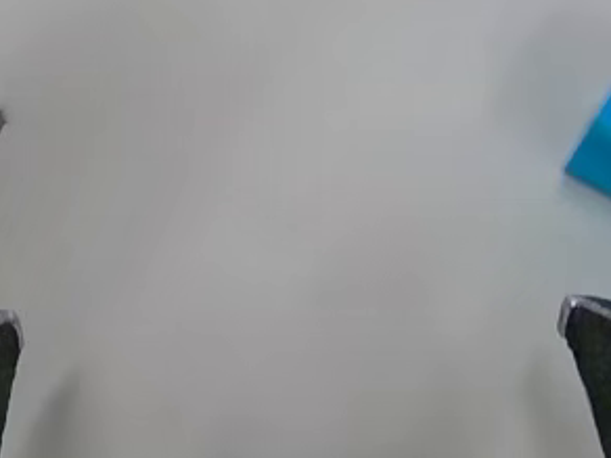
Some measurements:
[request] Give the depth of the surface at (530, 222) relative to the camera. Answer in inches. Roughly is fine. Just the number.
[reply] 6
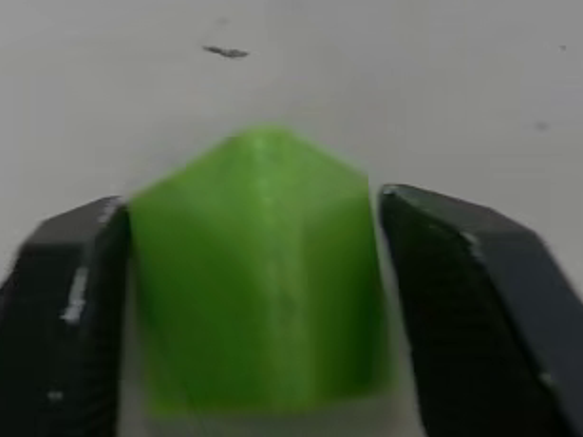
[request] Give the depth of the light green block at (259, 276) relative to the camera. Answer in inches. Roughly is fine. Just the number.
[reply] 3
